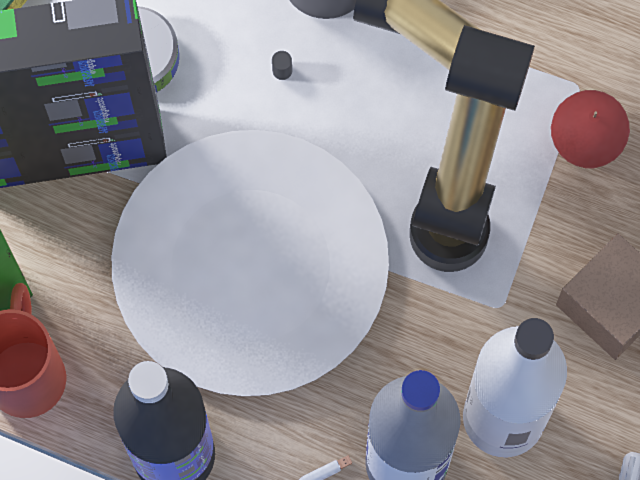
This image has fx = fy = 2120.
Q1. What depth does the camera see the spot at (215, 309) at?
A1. 1.98 metres

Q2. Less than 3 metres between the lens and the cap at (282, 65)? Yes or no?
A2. yes

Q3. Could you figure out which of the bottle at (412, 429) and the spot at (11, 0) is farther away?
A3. the spot at (11, 0)

